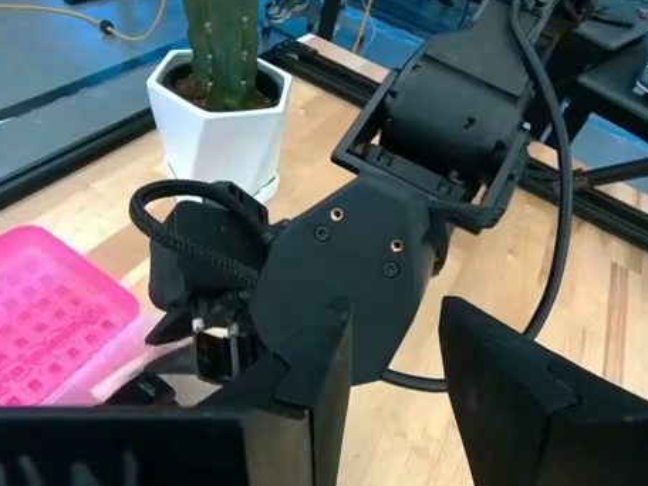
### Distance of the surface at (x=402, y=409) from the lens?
It's about 16.1 inches away.

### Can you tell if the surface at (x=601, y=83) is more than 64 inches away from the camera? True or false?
False

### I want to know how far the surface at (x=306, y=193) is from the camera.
Estimated at 23.2 inches.

